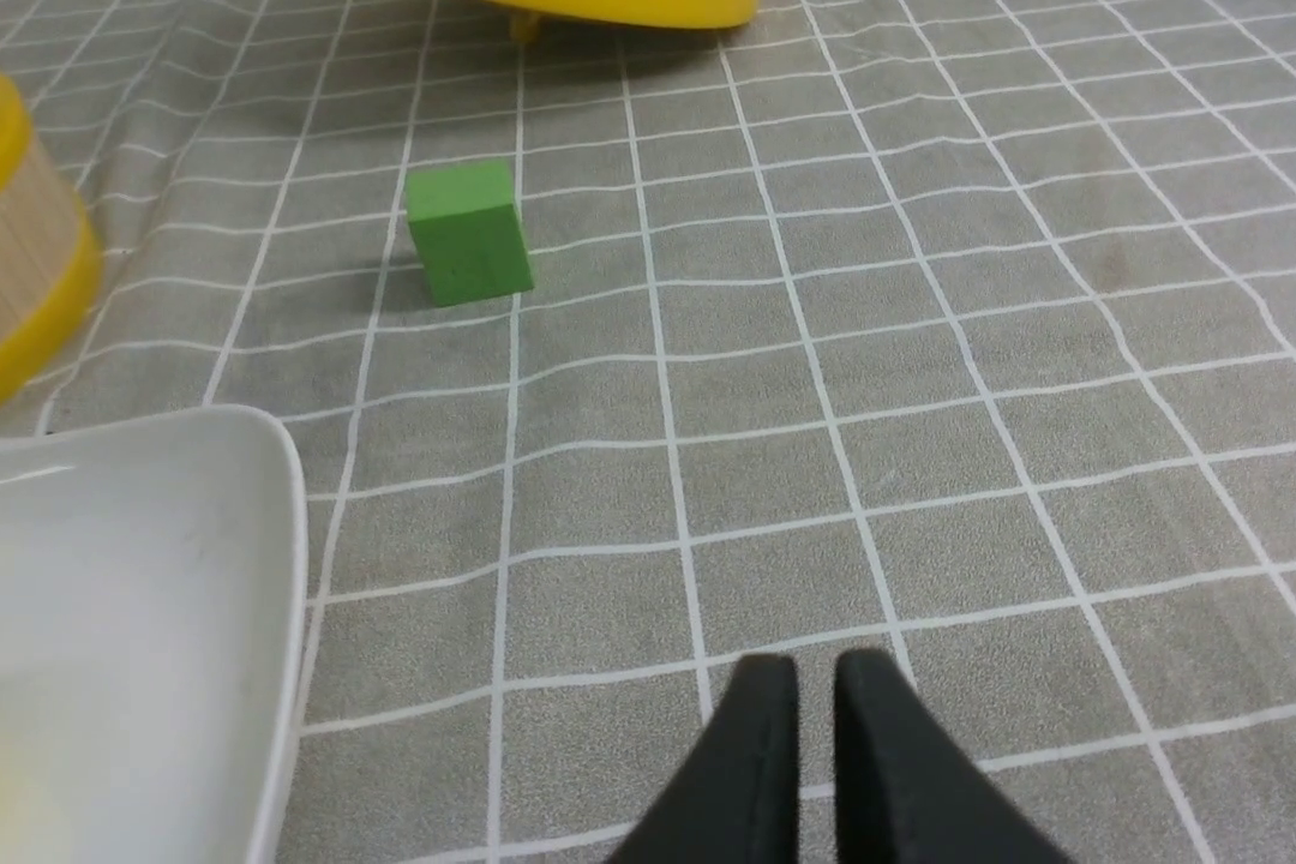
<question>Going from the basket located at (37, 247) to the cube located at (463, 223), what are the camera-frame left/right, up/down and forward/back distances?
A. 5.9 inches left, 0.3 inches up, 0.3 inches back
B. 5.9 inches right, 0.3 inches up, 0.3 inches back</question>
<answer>B</answer>
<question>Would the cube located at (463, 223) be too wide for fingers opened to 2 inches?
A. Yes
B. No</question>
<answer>B</answer>
